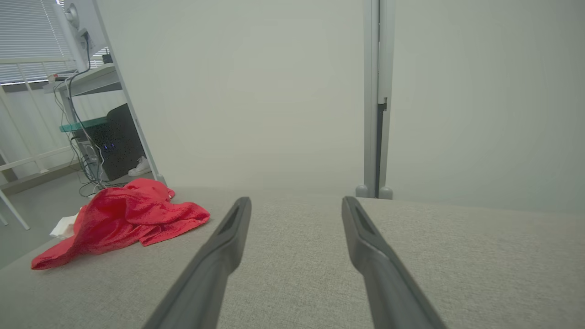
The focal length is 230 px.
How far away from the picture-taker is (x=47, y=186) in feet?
6.931

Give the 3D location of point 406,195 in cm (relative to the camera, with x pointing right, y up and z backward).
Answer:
(34.1, -3.9, -67.8)

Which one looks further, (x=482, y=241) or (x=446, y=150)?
(x=446, y=150)

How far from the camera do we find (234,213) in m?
0.094

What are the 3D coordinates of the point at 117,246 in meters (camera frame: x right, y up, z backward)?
(-0.261, -0.094, -0.330)

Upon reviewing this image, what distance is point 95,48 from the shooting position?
122.3 cm

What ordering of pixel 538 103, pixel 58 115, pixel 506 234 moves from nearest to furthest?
pixel 506 234 → pixel 538 103 → pixel 58 115

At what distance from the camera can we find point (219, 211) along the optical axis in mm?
402

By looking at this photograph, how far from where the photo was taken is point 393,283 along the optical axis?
6.4 cm

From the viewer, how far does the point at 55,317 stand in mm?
234

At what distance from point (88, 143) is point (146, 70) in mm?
1408

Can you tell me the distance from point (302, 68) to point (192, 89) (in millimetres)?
427

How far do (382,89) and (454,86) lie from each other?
159 mm

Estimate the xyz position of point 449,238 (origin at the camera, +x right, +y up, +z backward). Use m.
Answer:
(0.193, -0.069, -0.273)

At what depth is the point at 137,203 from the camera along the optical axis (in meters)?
0.343

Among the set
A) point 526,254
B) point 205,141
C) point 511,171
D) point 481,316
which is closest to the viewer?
point 481,316

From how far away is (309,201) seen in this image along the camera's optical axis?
412 millimetres

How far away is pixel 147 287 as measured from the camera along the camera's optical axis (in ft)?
0.837

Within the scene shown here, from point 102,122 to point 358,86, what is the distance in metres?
1.998

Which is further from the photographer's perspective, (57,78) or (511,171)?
(57,78)

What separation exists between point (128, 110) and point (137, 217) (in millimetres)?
1902

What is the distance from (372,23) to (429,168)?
0.400m
